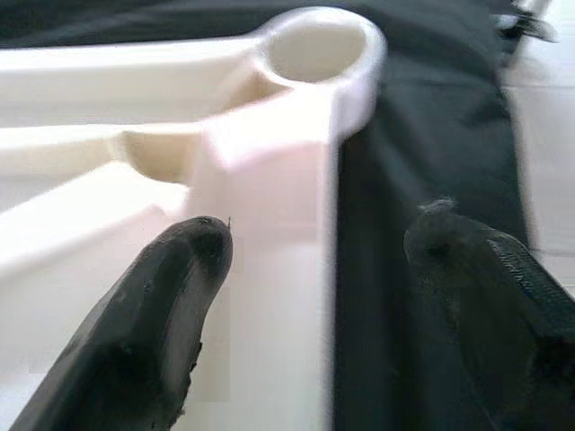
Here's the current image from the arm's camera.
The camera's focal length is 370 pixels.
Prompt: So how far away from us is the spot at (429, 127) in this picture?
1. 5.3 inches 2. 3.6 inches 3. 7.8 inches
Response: 3

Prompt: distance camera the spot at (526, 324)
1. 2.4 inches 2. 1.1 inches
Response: 1

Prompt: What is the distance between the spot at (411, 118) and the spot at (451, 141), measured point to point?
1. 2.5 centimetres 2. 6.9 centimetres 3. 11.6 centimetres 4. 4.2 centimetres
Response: 1

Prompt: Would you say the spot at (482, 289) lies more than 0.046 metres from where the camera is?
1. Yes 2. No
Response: 1

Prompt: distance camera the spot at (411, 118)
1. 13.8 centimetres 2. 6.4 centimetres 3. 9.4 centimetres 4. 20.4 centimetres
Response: 4

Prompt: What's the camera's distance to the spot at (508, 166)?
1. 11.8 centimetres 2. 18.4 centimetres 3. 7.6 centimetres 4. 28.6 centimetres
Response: 2

